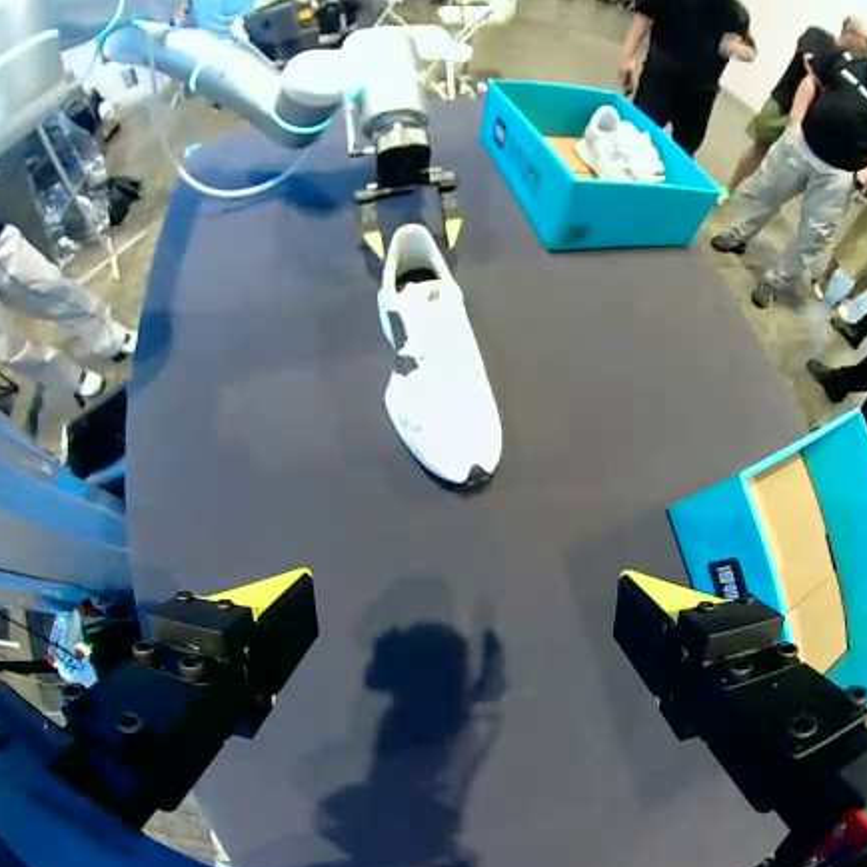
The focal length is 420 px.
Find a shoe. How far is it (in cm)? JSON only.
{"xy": [438, 398], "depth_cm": 40.6}
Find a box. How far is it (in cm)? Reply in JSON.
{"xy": [576, 212], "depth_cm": 52.9}
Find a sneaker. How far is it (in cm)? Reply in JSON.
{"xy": [768, 292], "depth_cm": 166.9}
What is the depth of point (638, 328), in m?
0.56
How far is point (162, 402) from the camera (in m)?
0.45
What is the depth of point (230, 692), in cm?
6.1
